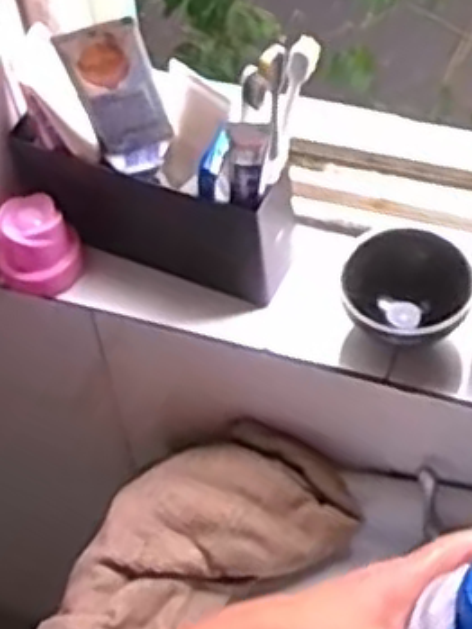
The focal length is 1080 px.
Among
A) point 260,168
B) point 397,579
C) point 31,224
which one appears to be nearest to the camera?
point 397,579

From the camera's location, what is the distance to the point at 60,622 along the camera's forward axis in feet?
2.429

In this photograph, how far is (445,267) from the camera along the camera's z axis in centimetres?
71.4

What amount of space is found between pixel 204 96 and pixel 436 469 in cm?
30.2

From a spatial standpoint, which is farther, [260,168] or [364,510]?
[364,510]

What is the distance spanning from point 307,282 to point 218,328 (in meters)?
0.075

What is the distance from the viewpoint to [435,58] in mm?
2745

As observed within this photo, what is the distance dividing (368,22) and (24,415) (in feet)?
4.685

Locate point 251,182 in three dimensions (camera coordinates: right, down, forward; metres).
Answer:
(0.009, -0.082, 0.664)

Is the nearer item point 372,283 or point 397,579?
point 397,579

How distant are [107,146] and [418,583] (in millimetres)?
339

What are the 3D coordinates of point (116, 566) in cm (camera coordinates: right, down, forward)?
(-8.3, 17.3, 75.3)

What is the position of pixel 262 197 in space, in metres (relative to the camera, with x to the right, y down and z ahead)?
(0.016, -0.074, 0.672)

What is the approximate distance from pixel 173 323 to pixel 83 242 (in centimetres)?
9.0

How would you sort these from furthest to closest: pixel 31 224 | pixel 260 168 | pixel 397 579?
pixel 31 224
pixel 260 168
pixel 397 579

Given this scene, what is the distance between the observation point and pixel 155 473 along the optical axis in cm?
78.7

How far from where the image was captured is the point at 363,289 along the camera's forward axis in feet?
2.322

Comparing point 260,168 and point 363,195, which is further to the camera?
point 363,195

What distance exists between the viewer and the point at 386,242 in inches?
27.95

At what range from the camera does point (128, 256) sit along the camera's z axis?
30.36 inches

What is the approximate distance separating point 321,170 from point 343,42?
196.0 cm

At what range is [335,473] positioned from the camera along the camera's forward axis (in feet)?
2.578

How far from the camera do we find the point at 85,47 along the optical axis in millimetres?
639
